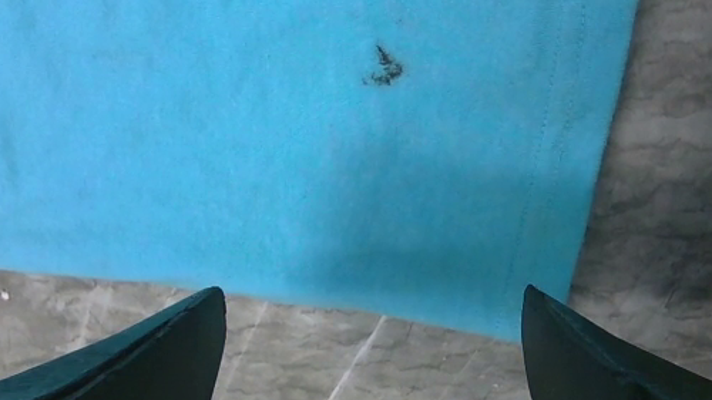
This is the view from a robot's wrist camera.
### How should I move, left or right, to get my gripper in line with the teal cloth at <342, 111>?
Confirmed: left.

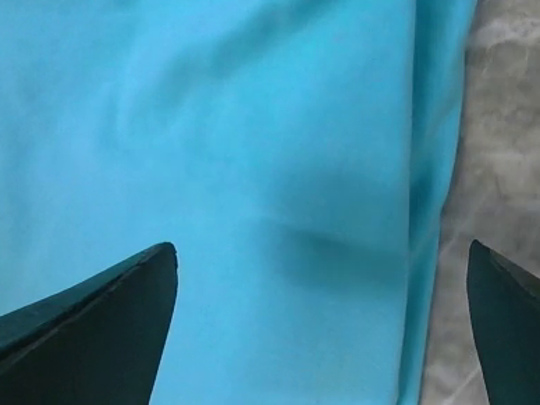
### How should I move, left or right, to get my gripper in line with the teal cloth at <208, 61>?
Confirmed: left.

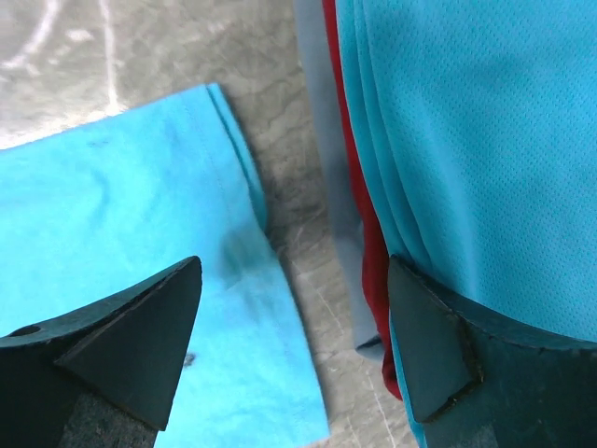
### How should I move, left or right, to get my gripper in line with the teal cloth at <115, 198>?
Confirmed: left.

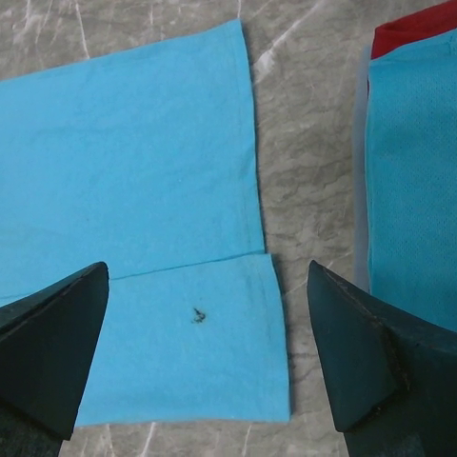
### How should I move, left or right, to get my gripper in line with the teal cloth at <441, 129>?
Confirmed: right.

